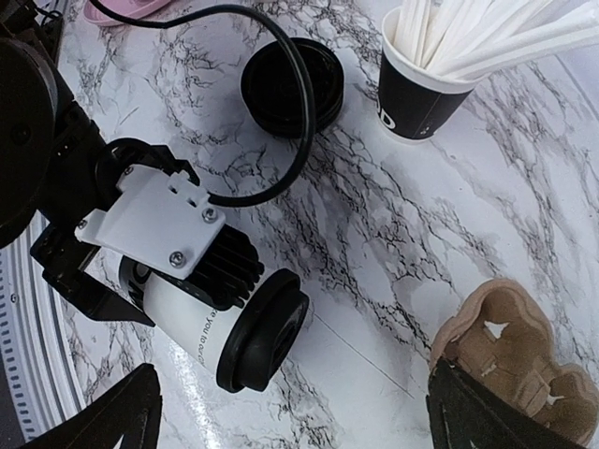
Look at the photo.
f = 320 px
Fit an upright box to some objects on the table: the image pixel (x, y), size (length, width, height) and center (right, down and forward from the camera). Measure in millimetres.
1. black paper cup: [414, 103]; [88, 43, 104]; [88, -108, 248] mm

